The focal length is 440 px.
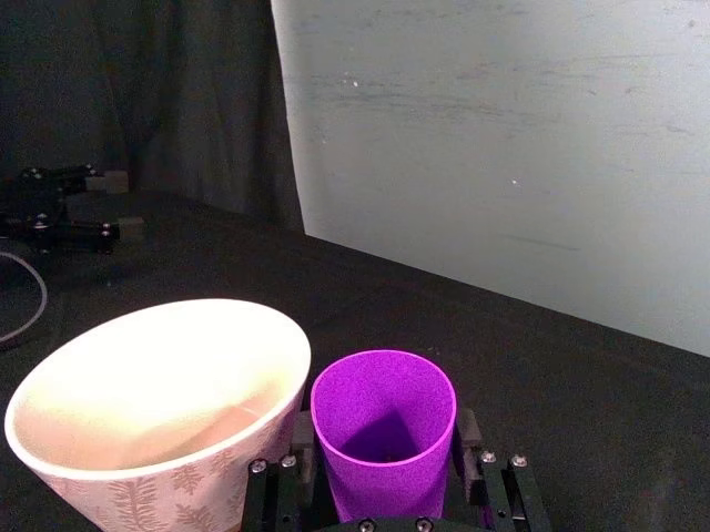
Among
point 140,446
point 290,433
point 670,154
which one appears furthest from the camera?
point 670,154

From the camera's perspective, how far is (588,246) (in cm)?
64.3

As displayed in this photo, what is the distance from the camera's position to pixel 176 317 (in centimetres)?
26.3

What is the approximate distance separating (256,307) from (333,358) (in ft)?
0.37

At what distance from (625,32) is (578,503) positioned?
21.86 inches

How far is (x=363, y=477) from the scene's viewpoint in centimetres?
13.7

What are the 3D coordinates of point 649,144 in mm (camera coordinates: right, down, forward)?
(379, -157, 555)

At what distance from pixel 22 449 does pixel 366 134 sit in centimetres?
75.7

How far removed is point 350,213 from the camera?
36.61 inches

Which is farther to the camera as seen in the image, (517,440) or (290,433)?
(517,440)

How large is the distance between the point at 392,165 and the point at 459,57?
0.22 m

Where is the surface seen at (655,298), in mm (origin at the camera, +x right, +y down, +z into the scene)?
(424, 45, 611)

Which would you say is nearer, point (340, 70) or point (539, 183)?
point (539, 183)

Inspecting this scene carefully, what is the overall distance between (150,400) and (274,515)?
16.8 cm

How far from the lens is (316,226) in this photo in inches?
39.89

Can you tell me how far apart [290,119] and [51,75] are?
427 millimetres

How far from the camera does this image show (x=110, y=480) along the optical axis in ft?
0.49

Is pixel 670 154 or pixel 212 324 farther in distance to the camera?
pixel 670 154

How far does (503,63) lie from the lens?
63.5cm

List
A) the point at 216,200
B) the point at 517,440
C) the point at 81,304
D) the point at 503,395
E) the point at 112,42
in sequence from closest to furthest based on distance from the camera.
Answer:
the point at 517,440, the point at 503,395, the point at 81,304, the point at 112,42, the point at 216,200

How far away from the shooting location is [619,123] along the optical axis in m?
0.57

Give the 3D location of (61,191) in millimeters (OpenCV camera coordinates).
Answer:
(-238, -62, 352)

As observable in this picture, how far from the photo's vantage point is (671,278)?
58.9cm
